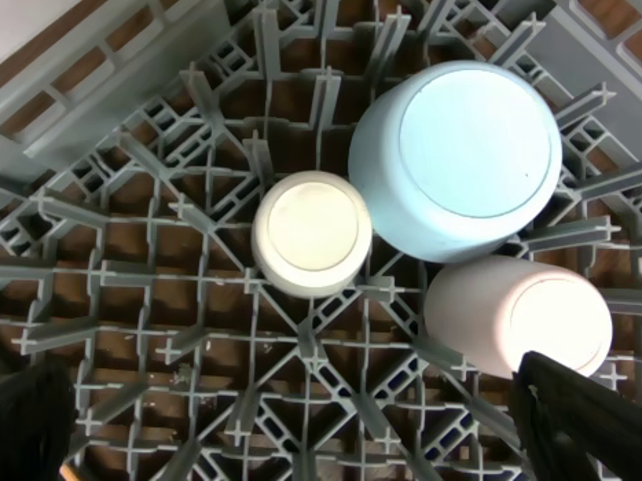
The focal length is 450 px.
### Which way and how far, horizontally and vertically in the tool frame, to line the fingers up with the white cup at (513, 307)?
right 11.2 centimetres, down 5.4 centimetres

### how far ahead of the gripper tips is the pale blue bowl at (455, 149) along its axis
about 15.8 centimetres

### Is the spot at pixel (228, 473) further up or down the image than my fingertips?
down

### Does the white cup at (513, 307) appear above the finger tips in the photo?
yes

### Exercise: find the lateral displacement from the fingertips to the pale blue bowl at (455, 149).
right 8.8 centimetres

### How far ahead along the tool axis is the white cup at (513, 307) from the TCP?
about 11.3 centimetres

